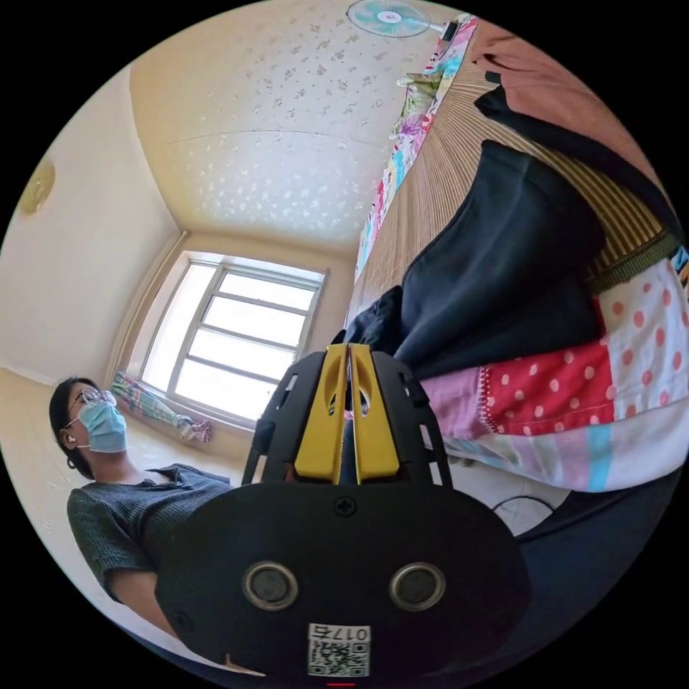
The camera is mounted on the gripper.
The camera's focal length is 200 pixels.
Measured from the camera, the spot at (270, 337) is 2.23 metres away.
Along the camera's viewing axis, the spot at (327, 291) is 2.21 metres out.
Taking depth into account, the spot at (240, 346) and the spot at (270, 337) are 0.38 metres apart.
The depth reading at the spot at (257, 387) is 2.07 metres.
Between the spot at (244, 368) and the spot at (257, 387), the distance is 0.27 metres.
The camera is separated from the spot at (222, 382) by 2.03 metres.
